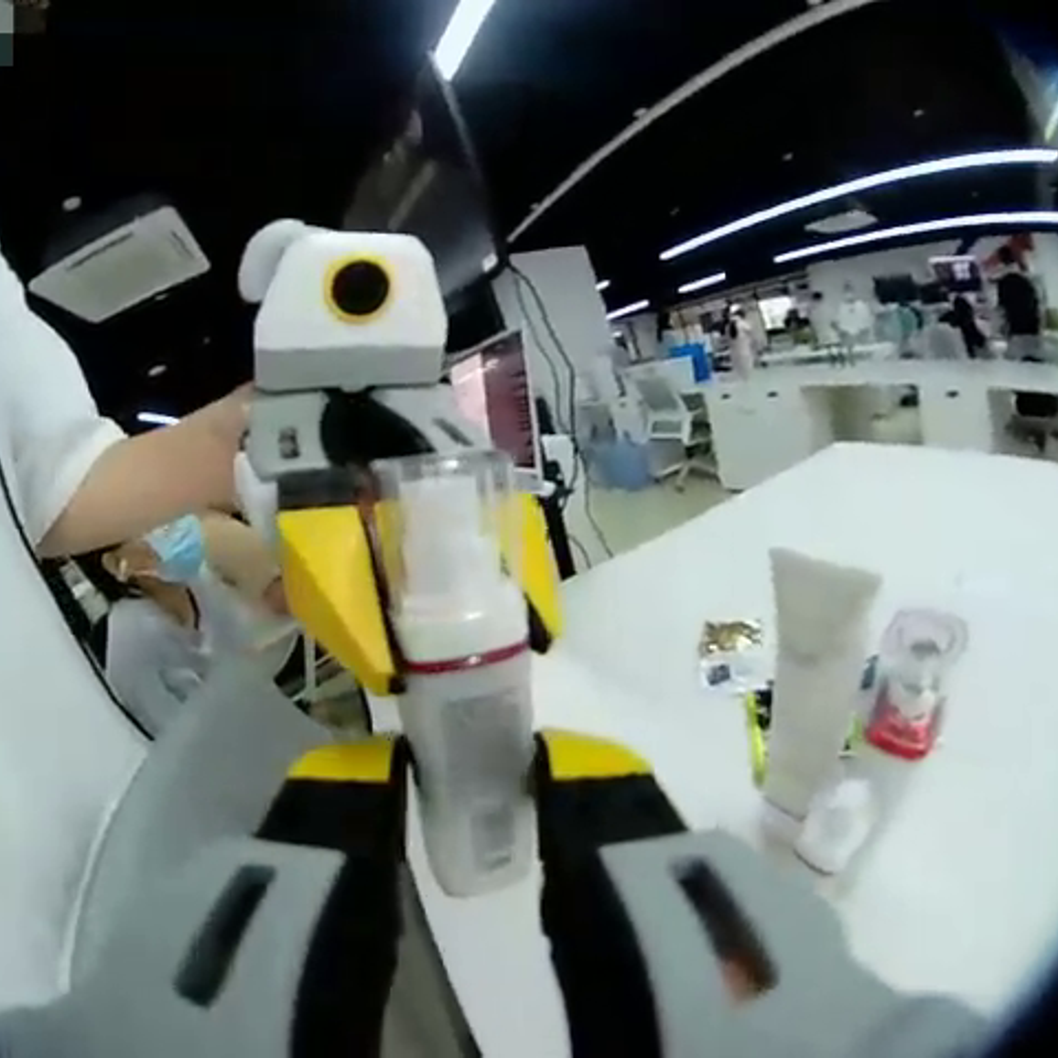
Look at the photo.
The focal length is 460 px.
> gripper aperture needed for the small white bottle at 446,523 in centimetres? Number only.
2.4
